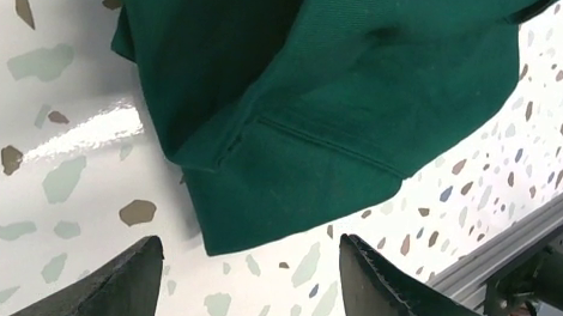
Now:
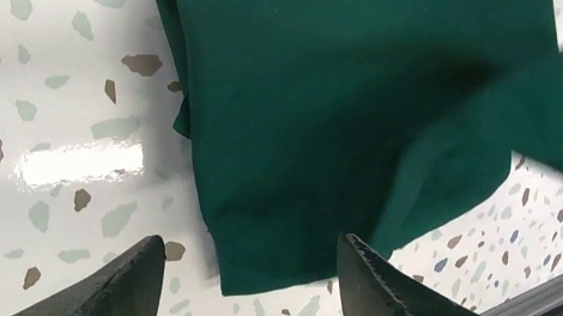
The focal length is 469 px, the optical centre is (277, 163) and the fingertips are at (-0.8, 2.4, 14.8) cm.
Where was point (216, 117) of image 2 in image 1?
[165, 27]
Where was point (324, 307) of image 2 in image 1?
[325, 254]
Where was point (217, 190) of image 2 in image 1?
[182, 129]
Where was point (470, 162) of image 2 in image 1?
[476, 71]
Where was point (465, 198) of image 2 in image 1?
[469, 117]
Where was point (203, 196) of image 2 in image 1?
[166, 141]
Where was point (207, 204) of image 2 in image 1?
[174, 149]
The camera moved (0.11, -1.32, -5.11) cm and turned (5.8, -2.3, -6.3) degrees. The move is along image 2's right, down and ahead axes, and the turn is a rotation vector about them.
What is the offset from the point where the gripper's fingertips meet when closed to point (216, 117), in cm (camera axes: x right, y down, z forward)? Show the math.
Match in image 1: (165, 27)
Lens distortion: small
With the camera's turn undone = (165, 27) rotated by (-5.8, 2.3, 6.3) degrees = (200, 68)
Shift in y = 68 - 117 = -49 px
Pixels from centre = 68 - 163 = -95 px
Depth = (focal length * move down - pixels from centre * move ahead) / shift = (469 * (-1.32) - (-95) * (-5.11)) / (-49) = (-619.08 - 485.45) / (-49) = -1104.53 / (-49) = 22.5 cm
Right of the camera = (x - centre x) * depth / focal length = (216 - 277) * 22.5 / 469 = -2.9 cm
Down from the camera = (y - centre y) * depth / focal length = (117 - 163) * 22.5 / 469 = -2.2 cm
From the fingertips = (right, down, depth) - fingertips = (-2.9, -2.2, 22.5) - (-0.8, 2.4, 14.8) = (-2.1, -4.6, 7.7) cm
Would closing now pinch that exact spot? no
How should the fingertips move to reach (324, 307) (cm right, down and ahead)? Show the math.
Match in image 1: (325, 254)
Lens distortion: small
With the camera's turn undone = (325, 254) rotated by (-5.8, 2.3, 6.3) degrees = (332, 311)
Shift in x = 332 - 324 = 8 px, too small to triangulate
Depth ~ 37.7 cm
Right of the camera = (x - centre x) * depth / focal length = (324 - 277) * 37.7 / 469 = 3.8 cm
Down from the camera = (y - centre y) * depth / focal length = (307 - 163) * 37.7 / 469 = 11.6 cm
From the fingertips = (right, down, depth) - fingertips = (3.8, 11.6, 37.7) - (-0.8, 2.4, 14.8) = (4.6, 9.2, 22.9) cm
Would closing now pinch that exact spot? no
